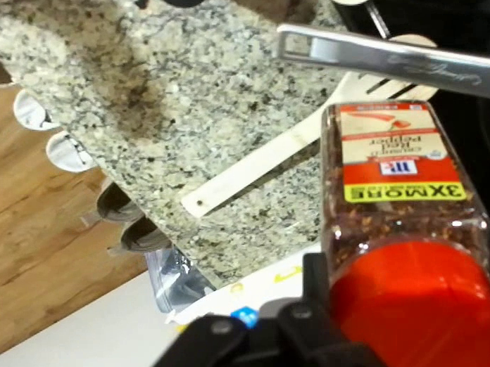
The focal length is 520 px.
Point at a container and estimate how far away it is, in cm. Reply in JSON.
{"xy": [407, 221], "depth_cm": 15.7}
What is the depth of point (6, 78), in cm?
82.4
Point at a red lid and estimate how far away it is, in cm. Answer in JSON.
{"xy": [413, 299], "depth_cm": 13.7}
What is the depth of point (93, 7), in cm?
44.1
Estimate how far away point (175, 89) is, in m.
0.479
